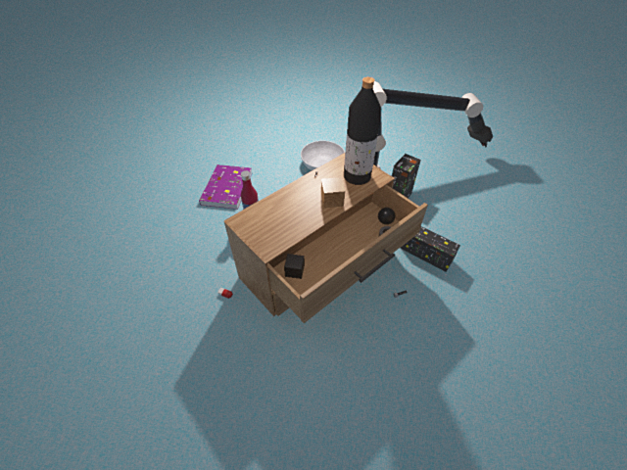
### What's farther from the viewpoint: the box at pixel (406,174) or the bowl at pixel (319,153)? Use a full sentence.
Comparing the bowl at pixel (319,153) and the box at pixel (406,174), the more distant object is the bowl.

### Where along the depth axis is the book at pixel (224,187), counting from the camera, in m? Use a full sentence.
Seen from the camera, the book at pixel (224,187) lies at a depth of 1.50 meters.

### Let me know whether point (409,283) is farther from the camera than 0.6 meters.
Yes.

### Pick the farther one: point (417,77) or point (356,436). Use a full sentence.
From the camera's viewpoint, the farther of point (417,77) and point (356,436) is point (417,77).

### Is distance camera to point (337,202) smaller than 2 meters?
Yes.

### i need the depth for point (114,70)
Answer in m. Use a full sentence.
Along the camera's viewing axis, point (114,70) is 2.23 meters out.

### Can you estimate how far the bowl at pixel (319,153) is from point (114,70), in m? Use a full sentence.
The distance separating point (114,70) and the bowl at pixel (319,153) is roughly 1.49 meters.

